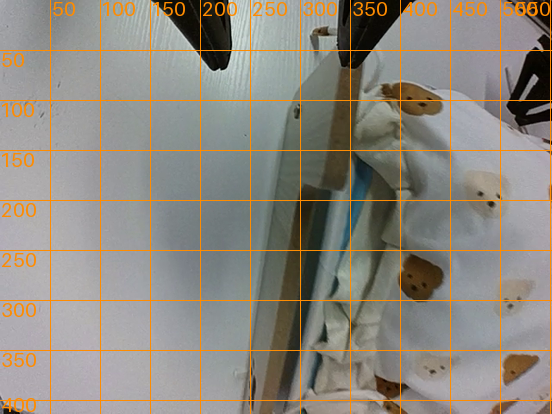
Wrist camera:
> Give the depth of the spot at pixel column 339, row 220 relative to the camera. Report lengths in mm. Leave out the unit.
242
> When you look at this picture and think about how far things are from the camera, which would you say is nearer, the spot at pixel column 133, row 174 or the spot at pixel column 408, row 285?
spot at pixel column 408, row 285
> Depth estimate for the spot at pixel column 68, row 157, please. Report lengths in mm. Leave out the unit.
227
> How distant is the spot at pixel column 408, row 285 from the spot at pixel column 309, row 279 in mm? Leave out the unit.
83
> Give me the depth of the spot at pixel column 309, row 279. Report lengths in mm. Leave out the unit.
246
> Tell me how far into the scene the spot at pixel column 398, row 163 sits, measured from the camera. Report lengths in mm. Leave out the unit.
198
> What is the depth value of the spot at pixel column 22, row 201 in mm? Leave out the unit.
220
